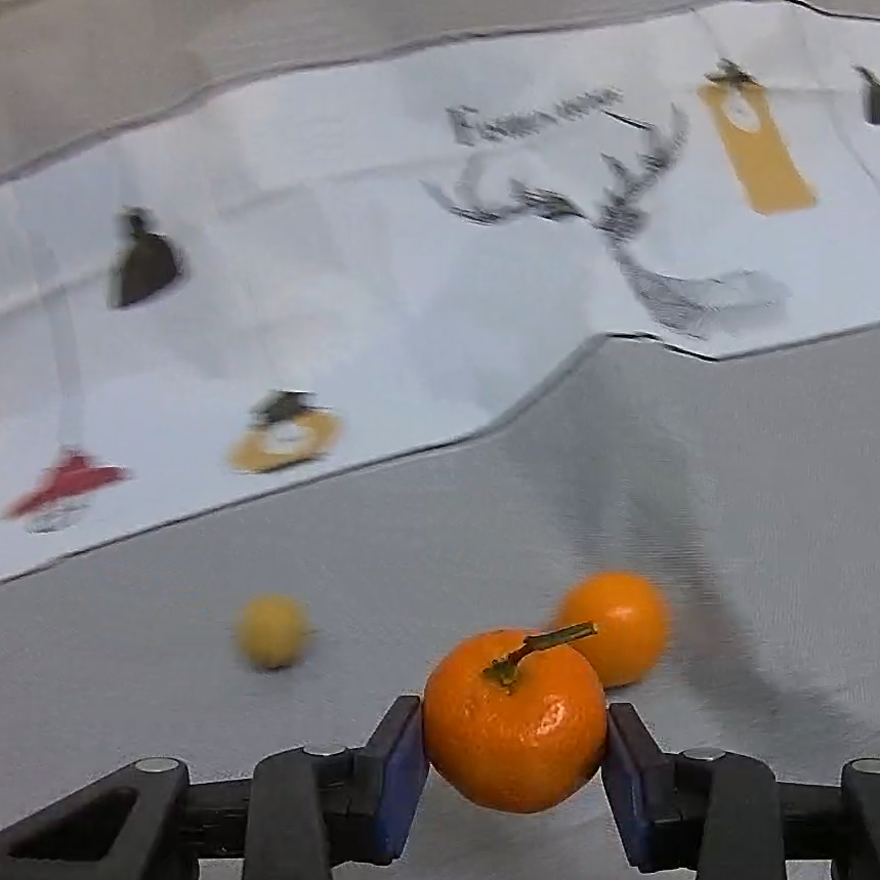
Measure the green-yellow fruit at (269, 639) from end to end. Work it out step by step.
Real span ≈ 2.9 cm
Endpoints: (260, 668), (284, 595)
Span in pixels = √((284 - 260)² + (668 - 595)²) = 77 px
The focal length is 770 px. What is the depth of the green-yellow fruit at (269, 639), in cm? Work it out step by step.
Depth = focal length · real span / span in pixels = 770 · 2.9 / 77 = 29.0 cm
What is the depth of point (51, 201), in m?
0.405
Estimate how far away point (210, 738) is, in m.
0.256
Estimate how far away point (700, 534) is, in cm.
27.9
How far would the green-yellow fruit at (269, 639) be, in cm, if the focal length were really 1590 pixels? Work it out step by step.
Depth = focal length · real span / span in pixels = 1590 · 2.9 / 77 = 59.9 cm
